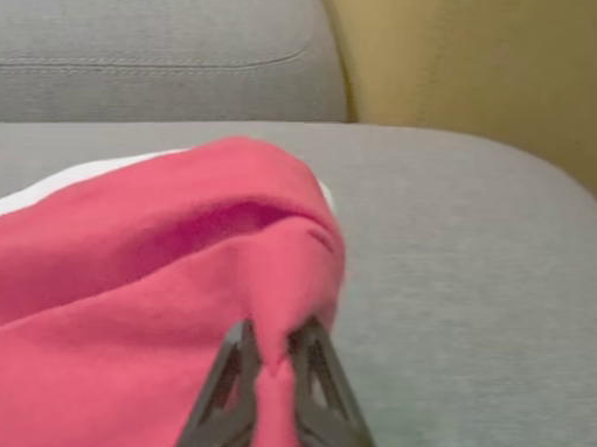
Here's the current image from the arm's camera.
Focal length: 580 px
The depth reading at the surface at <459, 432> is 19.1 cm.
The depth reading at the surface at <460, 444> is 18.8 cm.
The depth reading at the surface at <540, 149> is 43.5 cm.
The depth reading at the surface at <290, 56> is 46.9 cm.
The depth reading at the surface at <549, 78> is 40.0 cm.
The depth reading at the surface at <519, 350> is 22.5 cm.
